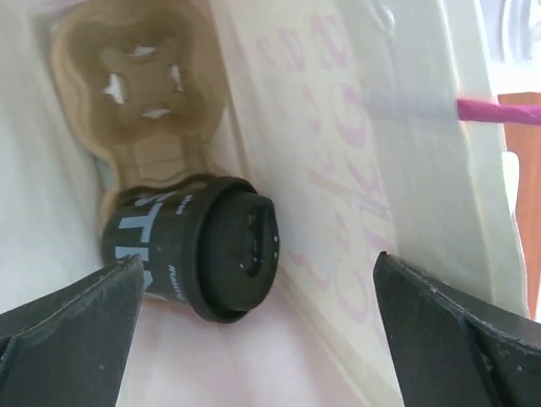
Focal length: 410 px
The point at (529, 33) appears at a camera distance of 29.9 cm.
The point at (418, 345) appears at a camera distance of 10.8 cm.
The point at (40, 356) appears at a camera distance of 7.8 cm.
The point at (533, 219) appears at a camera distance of 60.0 cm.
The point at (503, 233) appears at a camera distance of 9.7 cm.
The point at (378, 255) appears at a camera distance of 15.1 cm.
